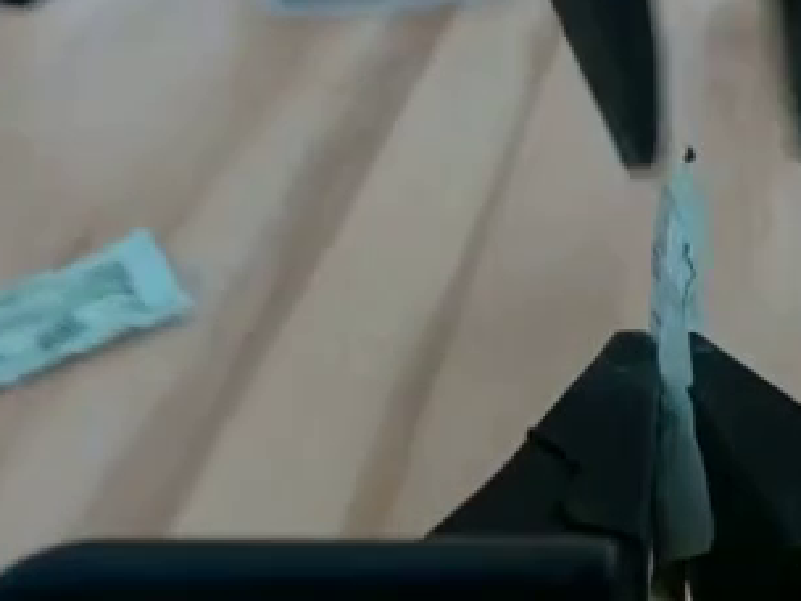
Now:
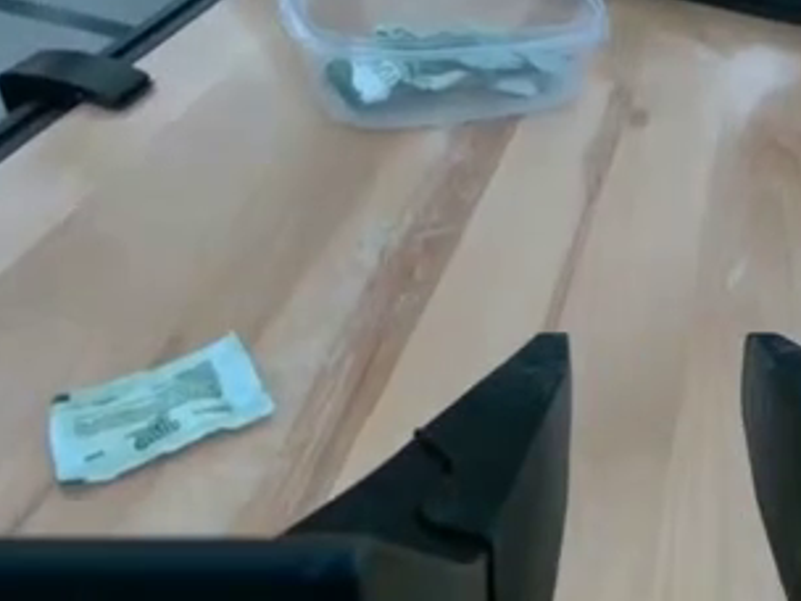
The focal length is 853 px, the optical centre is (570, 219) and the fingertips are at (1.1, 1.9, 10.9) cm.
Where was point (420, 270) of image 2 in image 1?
[347, 165]
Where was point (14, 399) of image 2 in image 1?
out of view
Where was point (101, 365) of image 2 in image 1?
[2, 266]
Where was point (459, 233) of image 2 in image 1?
[389, 127]
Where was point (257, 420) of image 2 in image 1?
[172, 317]
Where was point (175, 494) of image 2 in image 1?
[86, 396]
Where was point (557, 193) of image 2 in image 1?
[496, 82]
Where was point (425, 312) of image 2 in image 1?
[352, 210]
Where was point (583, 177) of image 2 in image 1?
[525, 66]
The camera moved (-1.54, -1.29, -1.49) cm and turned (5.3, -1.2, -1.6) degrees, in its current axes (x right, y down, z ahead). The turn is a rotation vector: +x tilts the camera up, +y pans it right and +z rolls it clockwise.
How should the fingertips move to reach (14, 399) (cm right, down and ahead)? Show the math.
Match in image 1: out of view, so can't triangulate
Estimated depth ≈ 25.1 cm
Right of the camera ≈ -16.6 cm
Down from the camera ≈ 5.4 cm
Offset = (right, down, depth) - fingertips = (-16.6, 5.4, 25.1) - (1.1, 1.9, 10.9) = (-17.7, 3.5, 14.2) cm
Would the fingertips close on that exact spot? no
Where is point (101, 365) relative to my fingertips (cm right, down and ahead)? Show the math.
Match in image 1: (2, 266)
Lens distortion: small
Corrected for the turn = (2, 266) rotated by (-5.3, 1.2, 1.6) degrees = (21, 329)
Shift in x = 21 - 101 = -80 px
Pixels from centre = 21 - 570 = -549 px
Depth = (focal length × move right - pixels from centre × move ahead) / shift = (853 × (-1.54) - (-549) × (-1.49)) / (-80) = (-1313.62 - 818.01) / (-80) = -2131.63 / (-80) = 26.6 cm
Right of the camera ≈ -14.8 cm
Down from the camera ≈ 4.6 cm
Offset = (right, down, depth) - fingertips = (-14.8, 4.6, 26.6) - (1.1, 1.9, 10.9) = (-15.9, 2.7, 15.7) cm
Would the fingertips close on that exact spot? no
